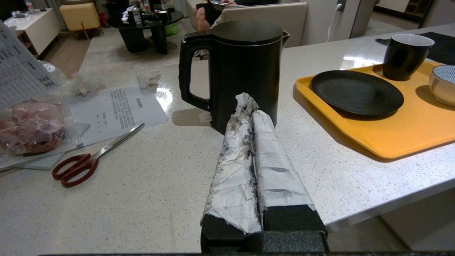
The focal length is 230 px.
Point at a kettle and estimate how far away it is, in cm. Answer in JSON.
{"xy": [241, 67], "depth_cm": 36.6}
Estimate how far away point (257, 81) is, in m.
0.383
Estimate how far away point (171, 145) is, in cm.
44.0
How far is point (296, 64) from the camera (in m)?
0.700
